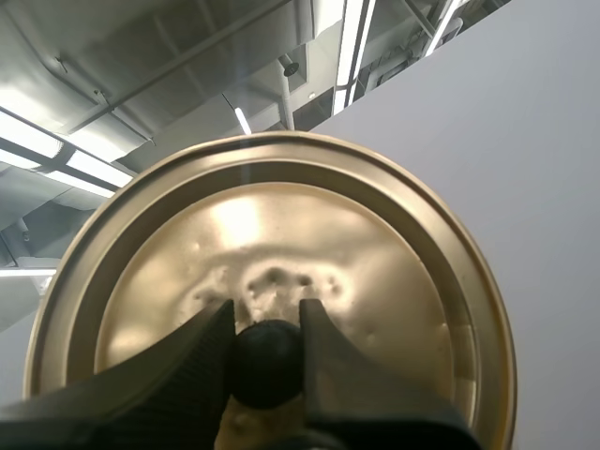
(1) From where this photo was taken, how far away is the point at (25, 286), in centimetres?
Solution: 204.8 centimetres.
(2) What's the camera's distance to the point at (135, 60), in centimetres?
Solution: 138.1 centimetres.
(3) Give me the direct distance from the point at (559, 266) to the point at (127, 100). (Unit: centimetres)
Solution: 166.1 centimetres.
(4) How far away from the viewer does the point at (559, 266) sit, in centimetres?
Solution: 31.4 centimetres.
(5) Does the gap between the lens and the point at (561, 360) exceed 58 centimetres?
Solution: No.
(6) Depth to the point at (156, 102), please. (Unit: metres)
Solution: 1.625 metres.
